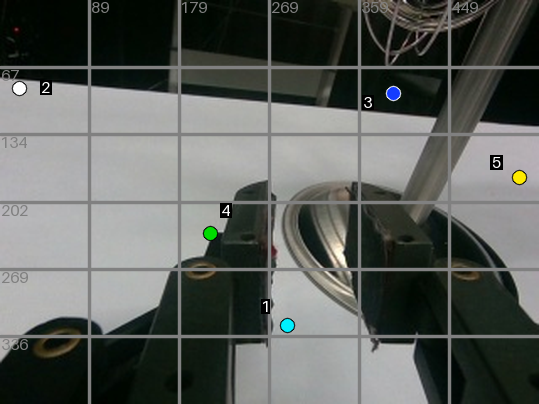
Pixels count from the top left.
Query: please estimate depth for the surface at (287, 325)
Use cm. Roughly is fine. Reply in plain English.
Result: 17 cm from the camera.
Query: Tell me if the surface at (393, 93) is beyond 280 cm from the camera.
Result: no
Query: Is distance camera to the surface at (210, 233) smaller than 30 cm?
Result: yes
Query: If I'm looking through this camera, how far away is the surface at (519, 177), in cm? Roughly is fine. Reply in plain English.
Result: The surface at (519, 177) sits about 39 cm away.
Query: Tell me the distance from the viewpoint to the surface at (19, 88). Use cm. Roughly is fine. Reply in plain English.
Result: The surface at (19, 88) sits about 32 cm away.
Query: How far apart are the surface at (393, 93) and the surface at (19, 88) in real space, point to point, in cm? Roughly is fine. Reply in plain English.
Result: About 210 cm.
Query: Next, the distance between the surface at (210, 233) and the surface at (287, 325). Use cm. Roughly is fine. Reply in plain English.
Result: I'd say 7 cm.
